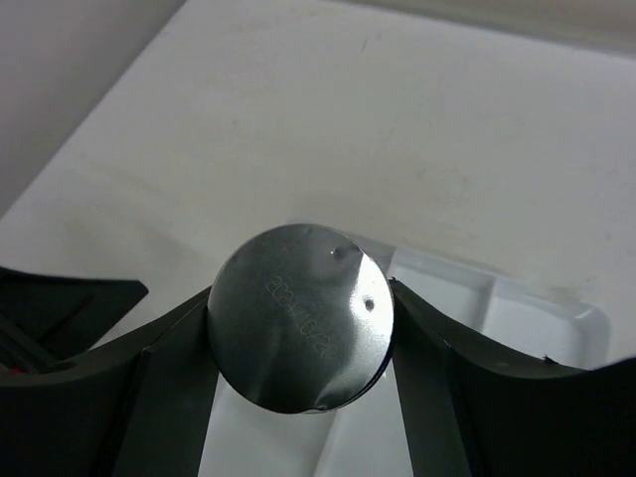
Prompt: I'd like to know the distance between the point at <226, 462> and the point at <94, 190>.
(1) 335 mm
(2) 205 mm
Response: (1) 335 mm

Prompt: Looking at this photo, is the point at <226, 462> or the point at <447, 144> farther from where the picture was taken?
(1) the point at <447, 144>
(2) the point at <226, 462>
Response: (1) the point at <447, 144>

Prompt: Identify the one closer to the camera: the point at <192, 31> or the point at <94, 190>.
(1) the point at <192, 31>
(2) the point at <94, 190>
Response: (2) the point at <94, 190>

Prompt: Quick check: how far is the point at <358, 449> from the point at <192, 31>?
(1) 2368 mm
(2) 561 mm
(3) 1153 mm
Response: (2) 561 mm

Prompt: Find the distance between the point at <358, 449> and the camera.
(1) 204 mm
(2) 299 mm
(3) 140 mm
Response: (2) 299 mm

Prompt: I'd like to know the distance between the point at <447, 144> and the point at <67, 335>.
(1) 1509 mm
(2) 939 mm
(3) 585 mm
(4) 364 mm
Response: (4) 364 mm

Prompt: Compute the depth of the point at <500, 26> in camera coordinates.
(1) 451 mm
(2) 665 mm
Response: (1) 451 mm

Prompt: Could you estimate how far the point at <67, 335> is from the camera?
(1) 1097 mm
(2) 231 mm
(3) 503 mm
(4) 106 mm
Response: (2) 231 mm

